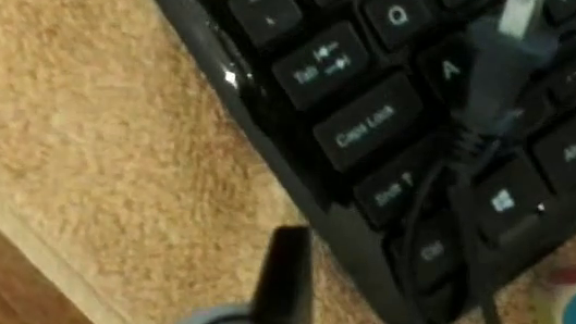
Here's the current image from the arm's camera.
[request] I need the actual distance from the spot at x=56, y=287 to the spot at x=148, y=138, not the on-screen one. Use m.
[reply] 0.051 meters
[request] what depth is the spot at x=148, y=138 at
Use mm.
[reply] 220 millimeters
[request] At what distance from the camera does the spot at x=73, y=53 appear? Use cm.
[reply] 22.0 centimeters
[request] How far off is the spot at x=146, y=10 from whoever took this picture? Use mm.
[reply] 217 millimeters
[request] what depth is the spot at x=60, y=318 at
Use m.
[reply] 0.232 meters
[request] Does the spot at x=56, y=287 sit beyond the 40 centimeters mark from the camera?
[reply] no
